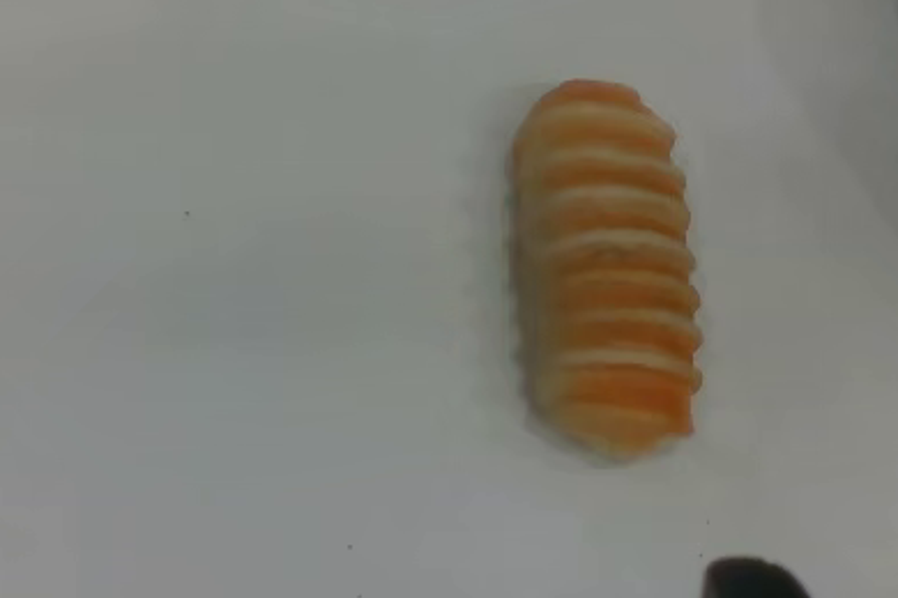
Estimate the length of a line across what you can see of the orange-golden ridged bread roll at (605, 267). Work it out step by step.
Actual span ≈ 6.3 cm
Endpoints: (518, 277), (692, 259)
Span in the image = √((692 - 518)² + (277 - 259)²) = 175 px
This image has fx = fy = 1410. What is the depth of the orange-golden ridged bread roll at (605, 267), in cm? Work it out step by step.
Distance from the camera = focal length × actual span / span in the image = 1410 × 6.3 / 175 = 50.8 cm
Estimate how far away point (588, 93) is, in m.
0.534
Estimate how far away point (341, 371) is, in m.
0.510
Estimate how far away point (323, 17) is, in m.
0.574
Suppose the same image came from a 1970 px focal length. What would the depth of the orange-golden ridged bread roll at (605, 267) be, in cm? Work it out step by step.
Distance from the camera = focal length × actual span / span in the image = 1970 × 6.3 / 175 = 70.9 cm
